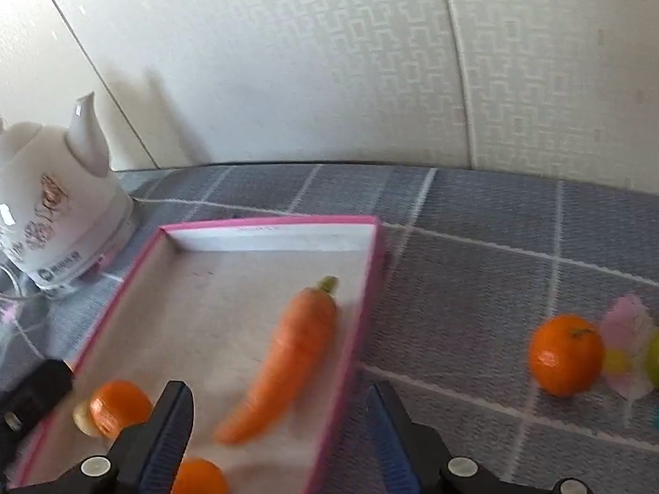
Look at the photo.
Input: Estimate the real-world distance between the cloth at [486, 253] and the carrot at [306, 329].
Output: It's about 12.5cm.
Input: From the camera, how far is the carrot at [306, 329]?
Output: That's 21.3cm.
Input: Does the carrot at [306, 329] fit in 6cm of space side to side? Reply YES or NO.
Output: YES
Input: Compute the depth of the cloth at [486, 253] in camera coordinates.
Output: Looks like 22.7cm.
